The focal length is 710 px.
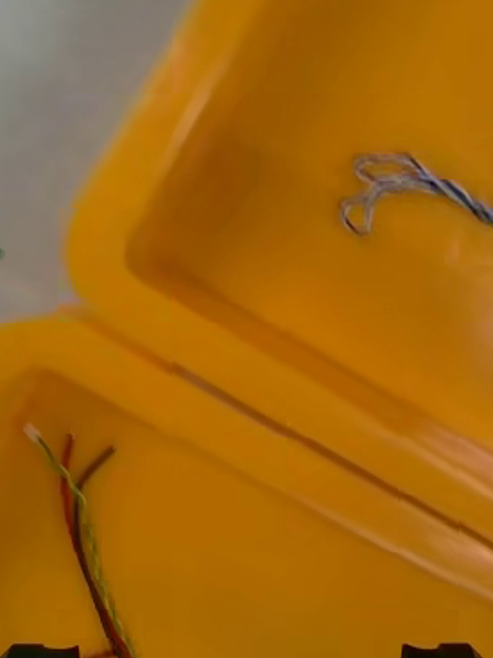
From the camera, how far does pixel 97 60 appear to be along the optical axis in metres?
0.241

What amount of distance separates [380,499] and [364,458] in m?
0.013

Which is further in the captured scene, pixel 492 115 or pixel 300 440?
pixel 492 115

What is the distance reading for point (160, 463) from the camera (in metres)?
0.260

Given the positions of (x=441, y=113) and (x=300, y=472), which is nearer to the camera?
(x=300, y=472)

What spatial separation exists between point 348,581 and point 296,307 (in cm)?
10.8

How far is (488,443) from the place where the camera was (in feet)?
0.892

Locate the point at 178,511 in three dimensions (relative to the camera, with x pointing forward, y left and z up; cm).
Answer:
(26.2, 2.5, -6.8)

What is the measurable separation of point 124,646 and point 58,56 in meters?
0.214

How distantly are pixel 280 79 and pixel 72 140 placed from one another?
0.075 meters

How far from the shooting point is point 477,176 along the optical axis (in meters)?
0.257

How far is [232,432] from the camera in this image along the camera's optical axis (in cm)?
19.5

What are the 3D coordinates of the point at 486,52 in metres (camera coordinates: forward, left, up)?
(0.252, -0.086, 0.099)

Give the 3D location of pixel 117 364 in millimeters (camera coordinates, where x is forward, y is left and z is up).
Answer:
(188, 34, -10)

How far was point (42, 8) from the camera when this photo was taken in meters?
0.236

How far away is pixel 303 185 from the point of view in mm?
252

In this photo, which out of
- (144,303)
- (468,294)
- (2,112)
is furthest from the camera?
(468,294)

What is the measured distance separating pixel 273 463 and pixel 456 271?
4.39 inches

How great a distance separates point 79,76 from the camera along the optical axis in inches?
9.49

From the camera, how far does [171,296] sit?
192 mm

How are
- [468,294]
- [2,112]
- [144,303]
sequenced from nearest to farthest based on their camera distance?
[144,303] < [2,112] < [468,294]

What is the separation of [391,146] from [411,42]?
0.037 meters

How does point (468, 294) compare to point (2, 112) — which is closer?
point (2, 112)
